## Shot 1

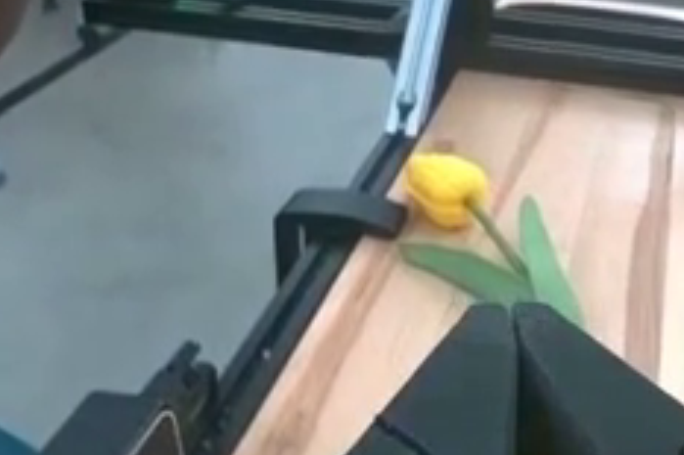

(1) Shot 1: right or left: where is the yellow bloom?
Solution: right
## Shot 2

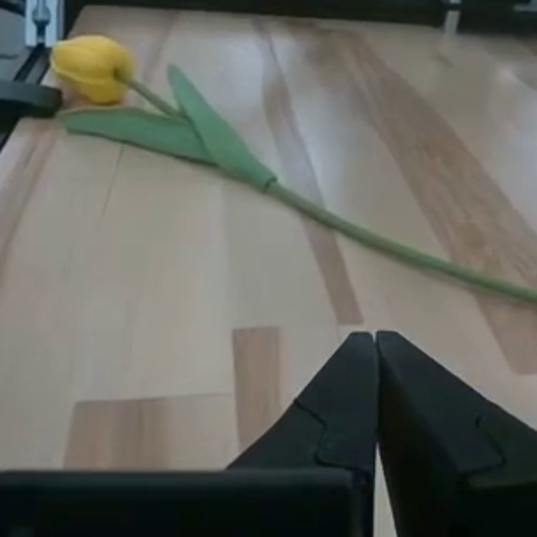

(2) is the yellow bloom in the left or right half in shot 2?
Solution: left
